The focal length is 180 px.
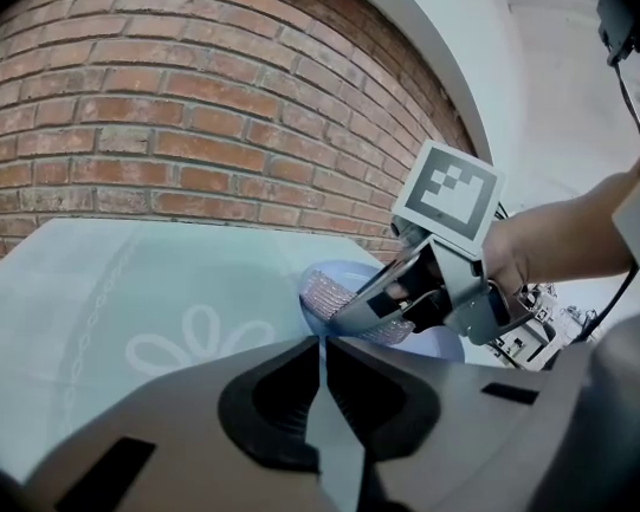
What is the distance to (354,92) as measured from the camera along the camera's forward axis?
0.355 meters

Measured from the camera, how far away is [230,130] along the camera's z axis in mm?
285

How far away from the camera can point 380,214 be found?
64.4cm

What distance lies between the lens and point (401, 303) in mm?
130

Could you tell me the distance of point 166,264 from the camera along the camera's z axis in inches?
8.09

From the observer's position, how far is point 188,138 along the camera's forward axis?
253 mm

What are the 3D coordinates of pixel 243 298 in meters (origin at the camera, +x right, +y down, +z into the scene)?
(-0.096, 0.053, 0.209)

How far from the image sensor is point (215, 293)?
0.199 meters

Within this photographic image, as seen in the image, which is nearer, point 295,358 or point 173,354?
point 295,358

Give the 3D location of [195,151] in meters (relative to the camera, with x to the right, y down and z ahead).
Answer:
(-0.242, -0.201, 0.273)

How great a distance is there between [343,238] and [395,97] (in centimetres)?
48.3

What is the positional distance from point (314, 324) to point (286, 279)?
4.16 inches

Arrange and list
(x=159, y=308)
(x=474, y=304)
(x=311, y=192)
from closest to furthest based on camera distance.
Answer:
(x=474, y=304) < (x=159, y=308) < (x=311, y=192)

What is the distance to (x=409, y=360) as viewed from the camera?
6.7 centimetres

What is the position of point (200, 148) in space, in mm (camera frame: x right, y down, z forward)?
(-233, -209, 275)

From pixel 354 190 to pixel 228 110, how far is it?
393 mm

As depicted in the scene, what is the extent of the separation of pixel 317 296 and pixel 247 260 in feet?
0.516

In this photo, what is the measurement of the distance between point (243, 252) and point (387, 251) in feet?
2.212

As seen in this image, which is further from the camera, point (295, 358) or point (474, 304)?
point (474, 304)

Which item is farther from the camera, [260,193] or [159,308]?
[260,193]

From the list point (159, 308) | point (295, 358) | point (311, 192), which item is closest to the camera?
point (295, 358)

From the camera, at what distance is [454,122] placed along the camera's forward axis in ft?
1.973

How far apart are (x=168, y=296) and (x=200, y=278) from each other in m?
0.050
